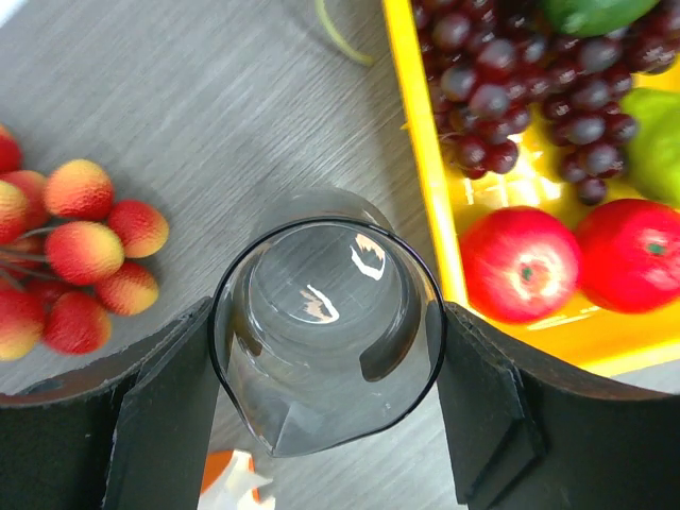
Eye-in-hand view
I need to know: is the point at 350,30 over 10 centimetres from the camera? yes
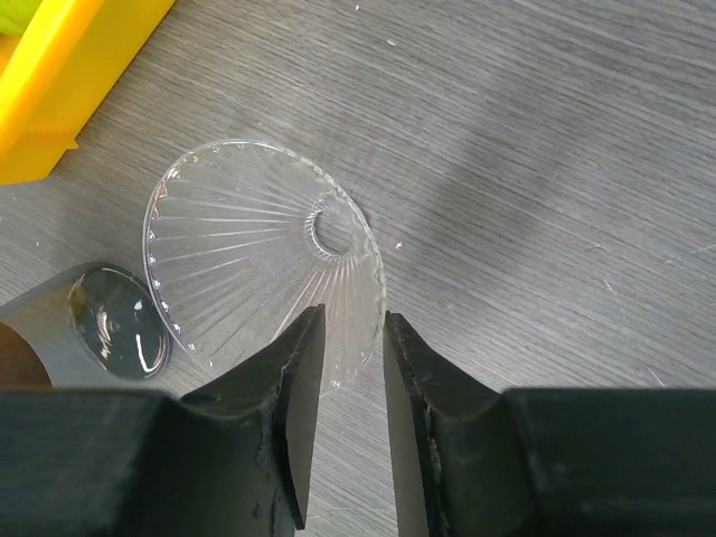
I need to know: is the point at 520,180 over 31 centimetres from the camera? no
